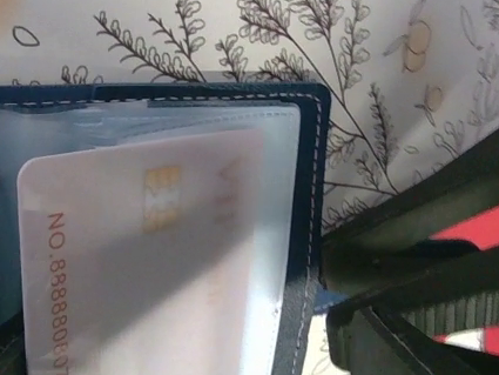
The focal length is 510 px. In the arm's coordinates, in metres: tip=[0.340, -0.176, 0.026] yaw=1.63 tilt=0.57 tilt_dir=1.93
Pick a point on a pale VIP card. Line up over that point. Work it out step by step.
Pale VIP card: at (140, 208)
Going straight down, the gripper lands at: (186, 309)
Error right in the picture ≈ -0.010 m
Error up in the picture ≈ 0.025 m
Picture right, in the arm's axes = (cos(yaw), sin(yaw)) = (cos(1.63), sin(1.63)) = (-0.059, 0.998)
Picture up, in the arm's axes = (-sin(yaw), cos(yaw)) = (-0.998, -0.059)
Move = error right × picture right + error up × picture up = -0.010 × (-0.059, 0.998) + 0.025 × (-0.998, -0.059) = (-0.024, -0.011) m
Goal = tip + move = (0.340, -0.176) + (-0.024, -0.011) = (0.316, -0.187) m
Length of the move = √((-0.024)² + (-0.011)²) = 0.026 m
Lined up already (within 0.02 m)? 0.026 ≥ 0.02, so no
